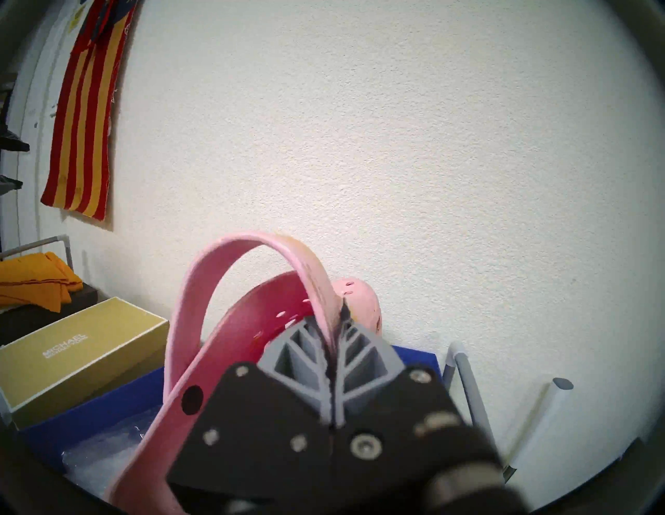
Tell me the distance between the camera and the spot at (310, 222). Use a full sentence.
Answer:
The spot at (310, 222) sits 35.1 cm from the camera.
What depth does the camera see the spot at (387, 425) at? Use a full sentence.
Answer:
In this image, the depth of the spot at (387, 425) is roughly 5.6 cm.
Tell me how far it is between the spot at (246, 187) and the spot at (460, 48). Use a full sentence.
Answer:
The actual distance between the spot at (246, 187) and the spot at (460, 48) is close to 33.4 cm.
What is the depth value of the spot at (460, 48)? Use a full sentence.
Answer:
In this image, the depth of the spot at (460, 48) is roughly 25.3 cm.
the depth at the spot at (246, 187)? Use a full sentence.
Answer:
Judging by eye, the spot at (246, 187) is 37.2 cm from the camera.
